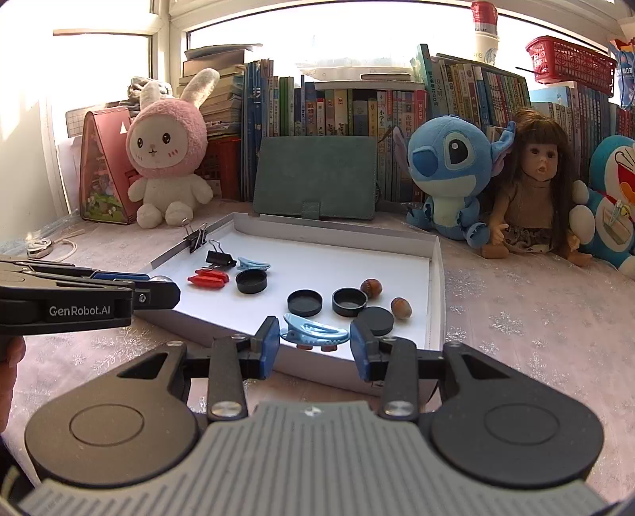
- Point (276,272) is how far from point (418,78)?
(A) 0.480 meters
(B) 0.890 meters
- (A)
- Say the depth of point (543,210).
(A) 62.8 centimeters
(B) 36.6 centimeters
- (B)
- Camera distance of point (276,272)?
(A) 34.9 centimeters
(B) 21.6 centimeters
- (A)
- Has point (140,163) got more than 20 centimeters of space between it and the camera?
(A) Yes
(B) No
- (A)
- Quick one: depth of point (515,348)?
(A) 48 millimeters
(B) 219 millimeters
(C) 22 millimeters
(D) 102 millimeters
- (B)
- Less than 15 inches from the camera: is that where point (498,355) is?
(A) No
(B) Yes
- (B)
